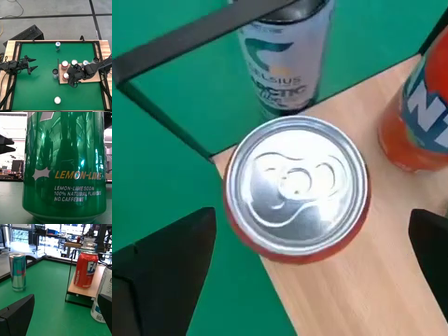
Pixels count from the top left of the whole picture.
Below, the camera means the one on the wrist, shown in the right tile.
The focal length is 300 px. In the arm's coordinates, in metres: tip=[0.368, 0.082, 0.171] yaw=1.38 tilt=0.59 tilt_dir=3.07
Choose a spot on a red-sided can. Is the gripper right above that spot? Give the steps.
Red-sided can: at (297, 190)
Where the gripper would land: (316, 221)
Error right in the picture: about -0.006 m
Error up in the picture: about 0.012 m
Picture right, in the arm's axes = (cos(yaw), sin(yaw)) = (cos(1.38), sin(1.38)) = (0.190, 0.982)
Picture up, in the arm's axes = (-sin(yaw), cos(yaw)) = (-0.982, 0.190)
Move = error right * picture right + error up * picture up = -0.006 * (0.190, 0.982) + 0.012 * (-0.982, 0.190) = (-0.013, -0.004) m
New position = tip + move = (0.368, 0.082) + (-0.013, -0.004) = (0.355, 0.078) m
Length of the move = sqrt((-0.013)^2 + (-0.004)^2) = 0.014 m
Lined up (within 0.02 m)? 0.014 < 0.02, so yes
